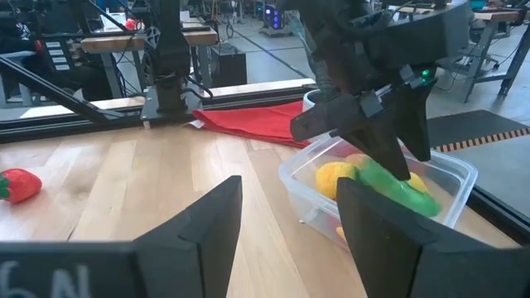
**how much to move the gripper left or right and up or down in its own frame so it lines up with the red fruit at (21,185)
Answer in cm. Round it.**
left by 33 centimetres, down by 12 centimetres

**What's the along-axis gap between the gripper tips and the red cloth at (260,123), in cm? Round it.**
43 centimetres

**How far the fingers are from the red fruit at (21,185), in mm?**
414 millimetres

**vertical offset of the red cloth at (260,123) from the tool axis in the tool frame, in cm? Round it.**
down by 9 centimetres

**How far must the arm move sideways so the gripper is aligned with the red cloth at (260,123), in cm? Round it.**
left by 2 centimetres

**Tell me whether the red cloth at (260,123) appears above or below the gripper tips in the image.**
above

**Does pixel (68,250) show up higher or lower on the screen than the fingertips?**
lower

